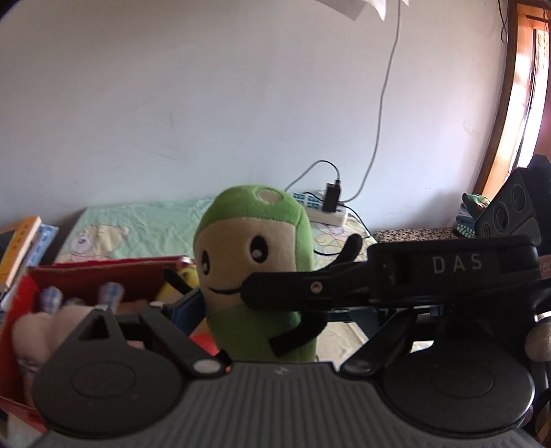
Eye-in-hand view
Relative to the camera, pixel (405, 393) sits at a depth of 0.046 meters.
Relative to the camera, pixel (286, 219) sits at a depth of 0.131 meters.
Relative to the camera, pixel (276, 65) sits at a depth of 0.560 meters.
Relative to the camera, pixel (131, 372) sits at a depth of 0.050 meters.
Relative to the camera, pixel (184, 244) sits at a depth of 0.513 meters.
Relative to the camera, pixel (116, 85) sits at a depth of 0.445 meters.
